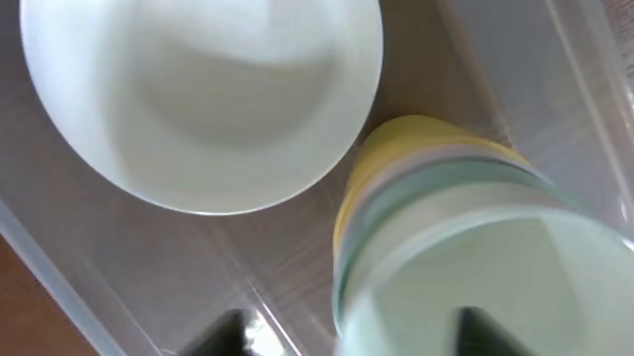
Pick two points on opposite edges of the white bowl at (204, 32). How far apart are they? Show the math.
Real size ≈ 12.1 cm
Edges: (29, 68), (379, 68)
Size in pixels = 379 − 29 = 350 px
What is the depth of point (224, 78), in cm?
19.5
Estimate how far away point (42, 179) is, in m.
0.234
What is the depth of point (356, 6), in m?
0.160
